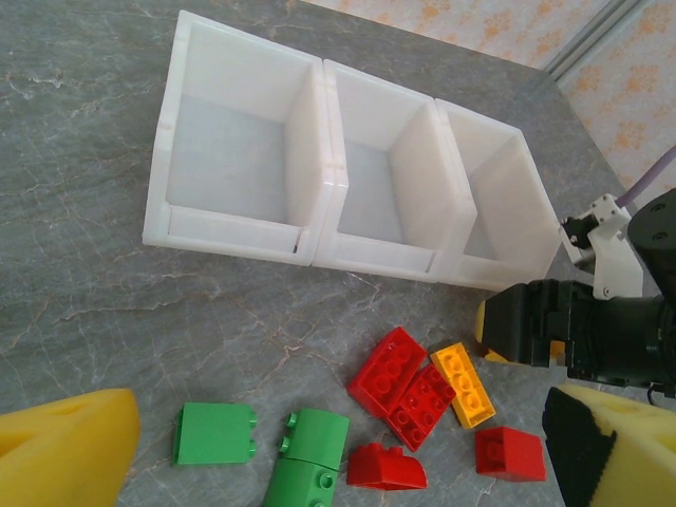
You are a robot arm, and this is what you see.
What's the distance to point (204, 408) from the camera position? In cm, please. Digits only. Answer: 23.6
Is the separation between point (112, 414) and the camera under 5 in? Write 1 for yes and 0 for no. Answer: 1
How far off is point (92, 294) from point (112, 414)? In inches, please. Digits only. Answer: 8.4
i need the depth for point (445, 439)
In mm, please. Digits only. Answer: 326
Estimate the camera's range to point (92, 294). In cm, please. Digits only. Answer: 26.9
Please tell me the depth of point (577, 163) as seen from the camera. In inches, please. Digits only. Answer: 26.2
